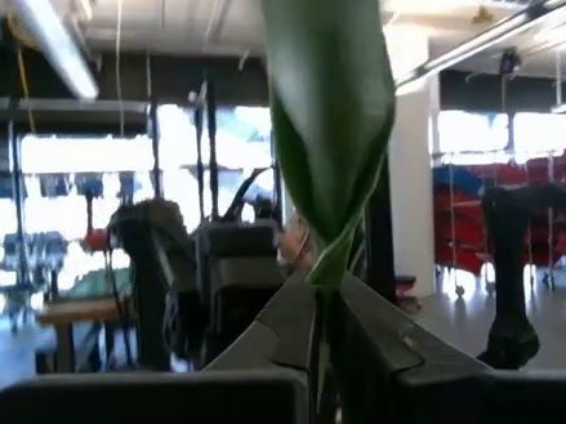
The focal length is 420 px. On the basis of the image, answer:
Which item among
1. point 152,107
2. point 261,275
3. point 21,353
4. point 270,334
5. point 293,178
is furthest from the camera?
point 152,107

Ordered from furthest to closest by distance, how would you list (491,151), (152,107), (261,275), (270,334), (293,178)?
(491,151)
(152,107)
(261,275)
(293,178)
(270,334)

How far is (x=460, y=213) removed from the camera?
4940 millimetres

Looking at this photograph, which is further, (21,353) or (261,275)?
(21,353)

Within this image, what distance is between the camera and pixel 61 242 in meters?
3.637

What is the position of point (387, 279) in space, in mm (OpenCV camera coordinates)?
(164, 105, 654)

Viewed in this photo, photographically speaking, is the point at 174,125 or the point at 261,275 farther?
the point at 174,125

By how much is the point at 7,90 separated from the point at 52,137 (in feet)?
1.787

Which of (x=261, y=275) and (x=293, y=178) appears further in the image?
(x=261, y=275)

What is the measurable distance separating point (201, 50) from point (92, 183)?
5.453ft

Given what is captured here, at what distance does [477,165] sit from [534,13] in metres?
1.906

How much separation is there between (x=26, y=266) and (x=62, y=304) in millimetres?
2228

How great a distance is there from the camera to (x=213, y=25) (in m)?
3.678

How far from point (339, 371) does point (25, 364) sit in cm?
391.3

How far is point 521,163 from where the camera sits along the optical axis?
4.951m

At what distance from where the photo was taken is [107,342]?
2960 millimetres

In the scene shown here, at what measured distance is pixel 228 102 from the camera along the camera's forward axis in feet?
13.518

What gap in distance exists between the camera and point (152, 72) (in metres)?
3.997

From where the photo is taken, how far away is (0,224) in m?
3.568

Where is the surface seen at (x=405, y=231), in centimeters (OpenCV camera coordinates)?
(135.9, 21.5, 463.2)

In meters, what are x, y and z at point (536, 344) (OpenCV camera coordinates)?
(0.461, 0.241, 0.747)

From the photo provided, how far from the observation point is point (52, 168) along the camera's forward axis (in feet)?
12.131

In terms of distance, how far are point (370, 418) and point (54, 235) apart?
410.0 centimetres
